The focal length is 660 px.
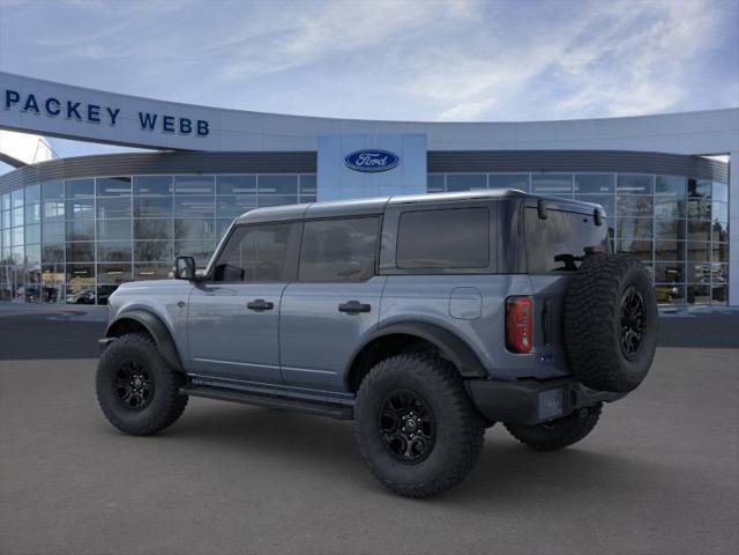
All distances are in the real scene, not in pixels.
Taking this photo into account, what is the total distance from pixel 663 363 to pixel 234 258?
7925 mm

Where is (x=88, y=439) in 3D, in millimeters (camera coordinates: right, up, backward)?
(-2470, -1425, -5832)

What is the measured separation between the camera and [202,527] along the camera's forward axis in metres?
3.79

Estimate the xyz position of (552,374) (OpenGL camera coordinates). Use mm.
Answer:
(1164, -613, -4223)

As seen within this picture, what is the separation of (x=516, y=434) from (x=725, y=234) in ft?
92.0

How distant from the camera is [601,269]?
4215 mm

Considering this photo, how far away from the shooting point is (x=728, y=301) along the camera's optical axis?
1134 inches

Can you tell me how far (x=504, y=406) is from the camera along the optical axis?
4.02 metres

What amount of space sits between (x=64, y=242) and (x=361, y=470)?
26.5 metres

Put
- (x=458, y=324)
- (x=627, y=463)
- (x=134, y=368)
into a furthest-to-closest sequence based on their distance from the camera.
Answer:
(x=134, y=368) → (x=627, y=463) → (x=458, y=324)

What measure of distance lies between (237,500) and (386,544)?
1162 millimetres

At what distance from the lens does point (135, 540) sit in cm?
362

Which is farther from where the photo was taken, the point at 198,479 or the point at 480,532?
the point at 198,479

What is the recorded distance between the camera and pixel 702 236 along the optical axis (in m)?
28.6

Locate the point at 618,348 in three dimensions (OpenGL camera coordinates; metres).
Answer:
(1.57, -0.45, -4.18)

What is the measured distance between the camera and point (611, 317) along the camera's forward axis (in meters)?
4.11

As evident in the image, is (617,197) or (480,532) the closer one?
(480,532)

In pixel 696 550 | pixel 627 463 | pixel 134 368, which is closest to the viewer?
pixel 696 550

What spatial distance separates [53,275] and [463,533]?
2851 cm

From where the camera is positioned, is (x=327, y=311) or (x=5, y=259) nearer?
(x=327, y=311)

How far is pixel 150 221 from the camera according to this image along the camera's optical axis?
26.8 meters

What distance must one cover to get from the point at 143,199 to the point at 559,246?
81.0 feet

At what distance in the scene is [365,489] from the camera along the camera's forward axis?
4562 mm
